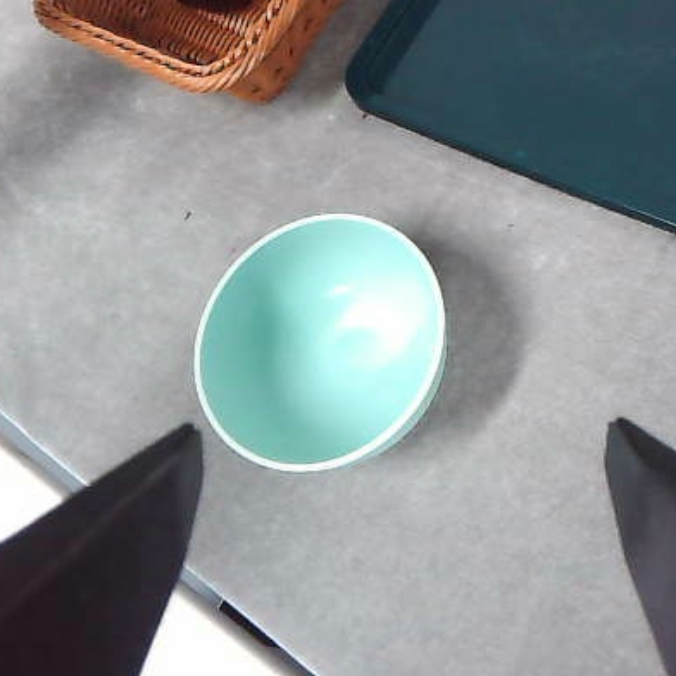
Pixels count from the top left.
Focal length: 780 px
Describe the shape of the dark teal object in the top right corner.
It looks flat and rectangular, with a rounded corner and a raised rim.
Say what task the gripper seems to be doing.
The gripper seems to be getting ready to pick up a mint green bowl.
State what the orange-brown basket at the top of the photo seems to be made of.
It seems to be made of woven wicker or a wicker-like material.
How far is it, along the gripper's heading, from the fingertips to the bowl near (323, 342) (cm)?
24.8cm.
